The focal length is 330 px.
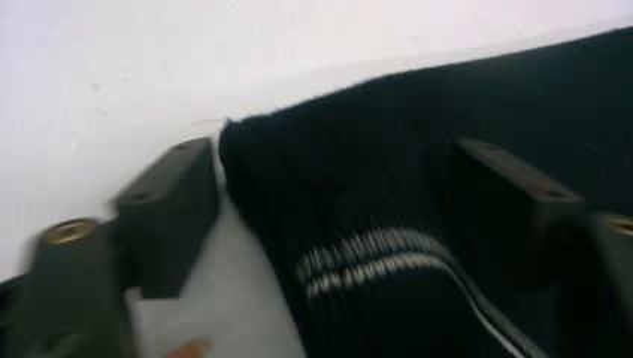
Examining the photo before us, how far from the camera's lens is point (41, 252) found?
0.062 meters

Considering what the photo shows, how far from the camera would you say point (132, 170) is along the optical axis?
10.7 cm

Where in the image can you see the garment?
[388,224]

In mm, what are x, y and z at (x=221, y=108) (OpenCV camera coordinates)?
(-37, -28, 126)

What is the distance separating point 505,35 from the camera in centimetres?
17.4

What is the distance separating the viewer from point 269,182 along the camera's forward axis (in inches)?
3.78

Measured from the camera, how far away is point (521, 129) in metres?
0.139

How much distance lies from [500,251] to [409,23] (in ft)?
0.413

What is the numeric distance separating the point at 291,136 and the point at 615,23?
228 millimetres

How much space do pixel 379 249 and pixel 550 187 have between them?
45 mm

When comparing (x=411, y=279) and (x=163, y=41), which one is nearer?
(x=411, y=279)

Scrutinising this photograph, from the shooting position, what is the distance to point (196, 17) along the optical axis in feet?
0.447

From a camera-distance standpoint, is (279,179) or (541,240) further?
(279,179)

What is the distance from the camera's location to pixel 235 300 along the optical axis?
0.094m

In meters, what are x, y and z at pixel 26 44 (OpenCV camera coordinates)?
(-0.105, -0.049, 0.117)

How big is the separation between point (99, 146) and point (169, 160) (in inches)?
1.55

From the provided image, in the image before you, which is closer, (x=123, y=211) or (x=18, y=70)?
(x=123, y=211)

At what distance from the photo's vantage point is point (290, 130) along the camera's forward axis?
0.104 meters
